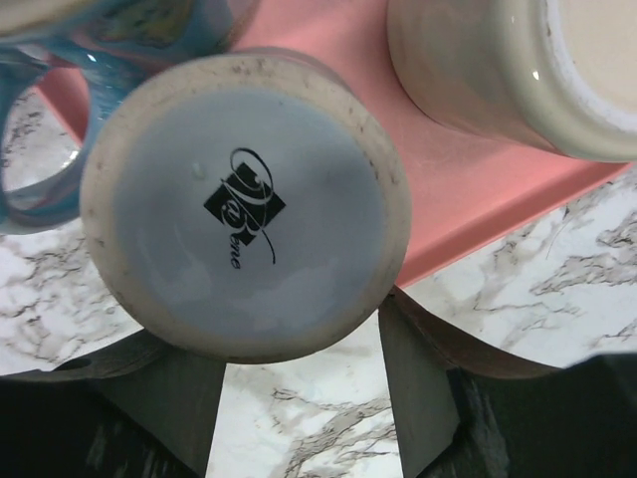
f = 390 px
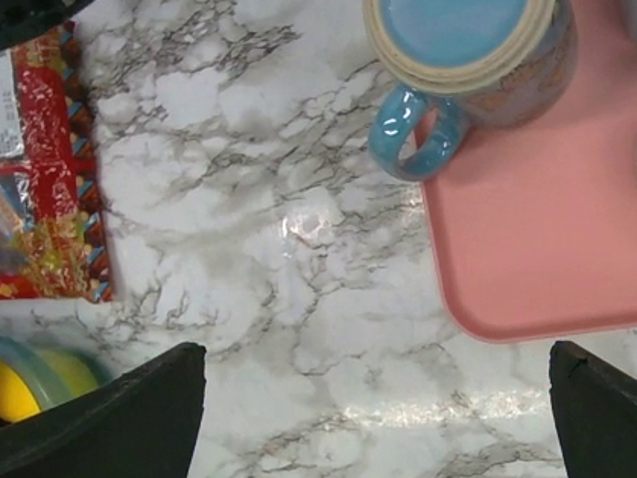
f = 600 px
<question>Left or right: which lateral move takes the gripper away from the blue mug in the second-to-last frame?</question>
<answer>right</answer>
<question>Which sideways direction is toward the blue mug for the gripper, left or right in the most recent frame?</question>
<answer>right</answer>
